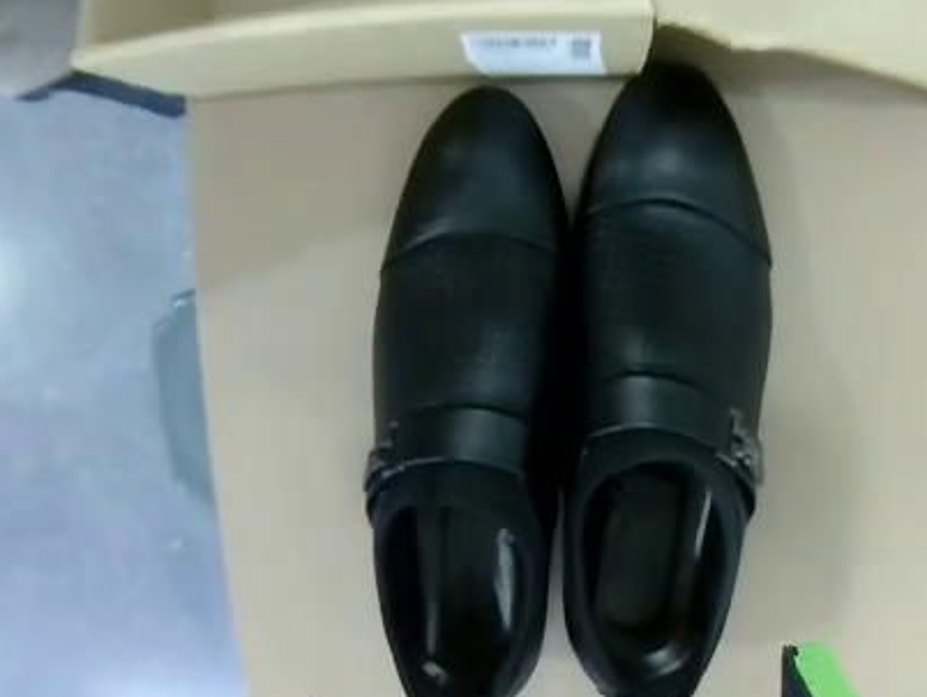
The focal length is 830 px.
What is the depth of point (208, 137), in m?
0.375
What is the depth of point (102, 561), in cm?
146.3
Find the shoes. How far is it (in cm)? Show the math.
Pixel: (660, 315)
Edges: (374, 389), (758, 407)
Apparent size = √((758 − 374)² + (407 − 389)²) = 384 px
Physical size ≈ 16.2 cm
Distance from the camera = focal length × physical size ÷ apparent size = 830 × 16.2 ÷ 384 = 35.0 cm
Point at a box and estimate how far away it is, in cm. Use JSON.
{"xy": [365, 8], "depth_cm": 24.2}
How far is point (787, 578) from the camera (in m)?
0.405
